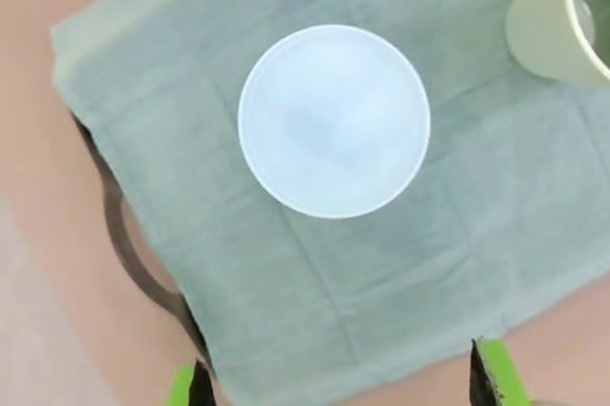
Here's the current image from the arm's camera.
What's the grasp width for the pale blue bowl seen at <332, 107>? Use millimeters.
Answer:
Looks like 119 mm.
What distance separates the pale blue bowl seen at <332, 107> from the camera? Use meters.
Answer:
It's roughly 0.354 m from the lens.
